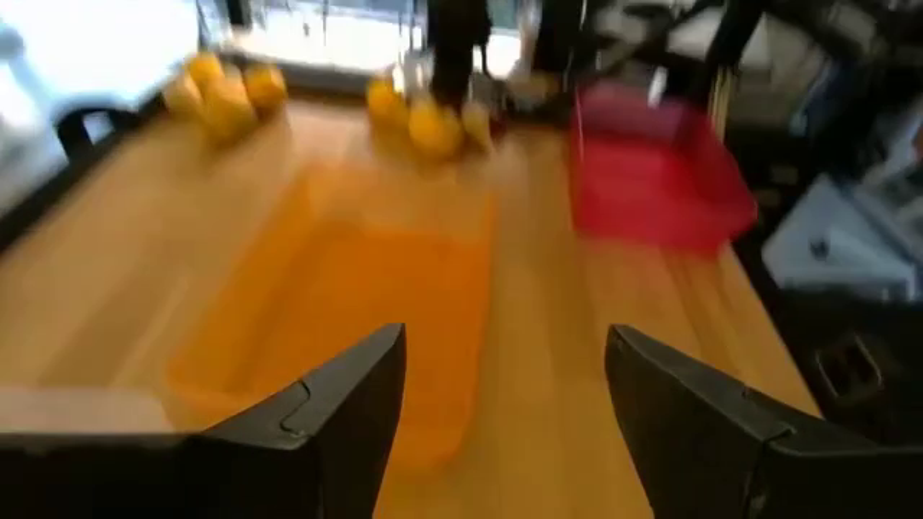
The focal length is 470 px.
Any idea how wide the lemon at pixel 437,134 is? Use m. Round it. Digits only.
0.08
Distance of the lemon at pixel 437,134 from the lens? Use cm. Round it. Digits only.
59
